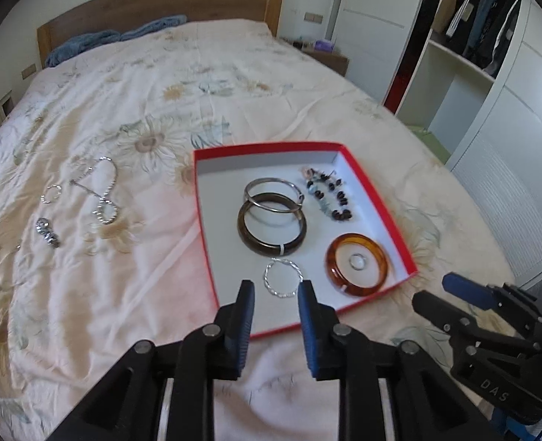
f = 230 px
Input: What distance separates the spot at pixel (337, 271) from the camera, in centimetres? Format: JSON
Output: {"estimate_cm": 22.4}
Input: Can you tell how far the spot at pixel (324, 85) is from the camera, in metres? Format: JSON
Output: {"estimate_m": 0.524}
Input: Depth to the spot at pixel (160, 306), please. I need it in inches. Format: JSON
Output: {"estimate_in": 7.3}
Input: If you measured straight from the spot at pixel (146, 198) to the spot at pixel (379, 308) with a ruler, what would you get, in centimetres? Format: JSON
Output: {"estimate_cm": 29.4}
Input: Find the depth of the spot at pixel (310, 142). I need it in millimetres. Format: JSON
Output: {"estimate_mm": 290}
